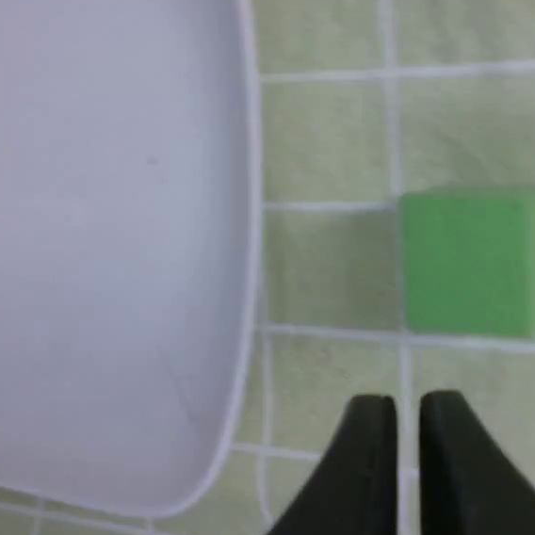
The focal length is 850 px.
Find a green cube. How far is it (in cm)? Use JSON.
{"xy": [474, 230], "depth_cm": 21.9}
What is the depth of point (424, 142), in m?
0.259
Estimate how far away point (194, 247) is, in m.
0.286
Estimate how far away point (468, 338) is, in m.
0.257
